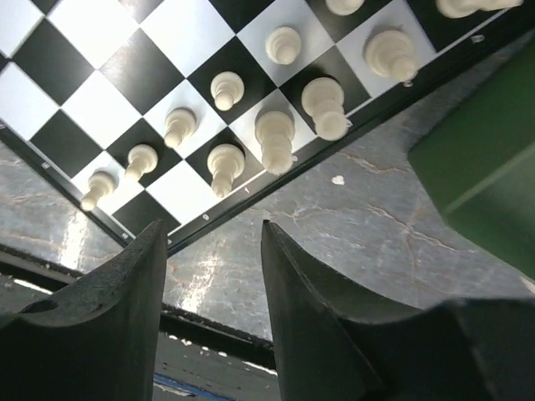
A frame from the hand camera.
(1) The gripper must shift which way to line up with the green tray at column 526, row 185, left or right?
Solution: Right.
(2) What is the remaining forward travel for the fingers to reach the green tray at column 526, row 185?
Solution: 53 millimeters.
